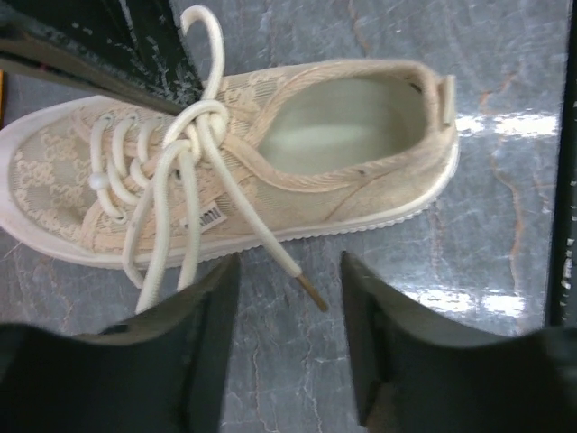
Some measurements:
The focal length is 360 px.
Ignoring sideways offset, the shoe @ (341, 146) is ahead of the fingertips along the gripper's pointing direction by 4.8 centimeters.
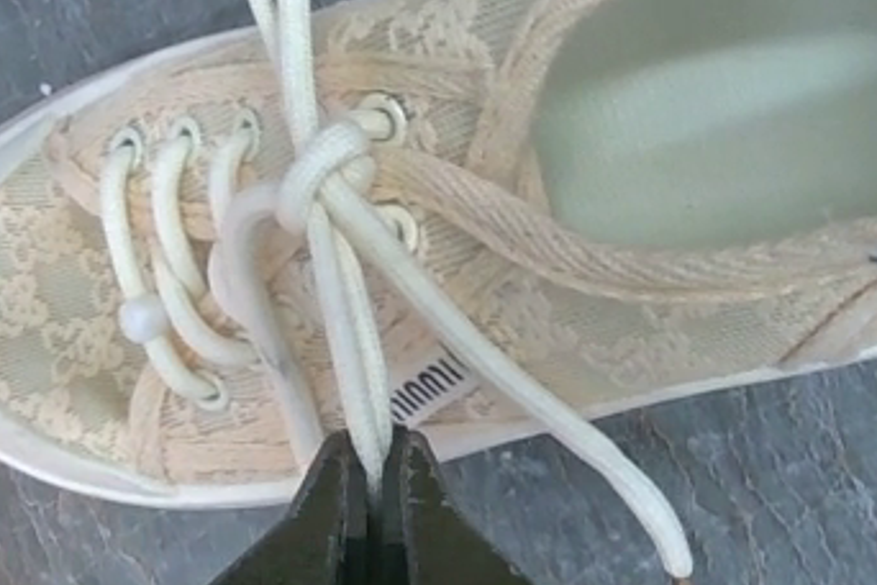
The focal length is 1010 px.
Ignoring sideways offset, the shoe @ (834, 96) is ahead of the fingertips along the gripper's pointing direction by 3.3 centimeters.
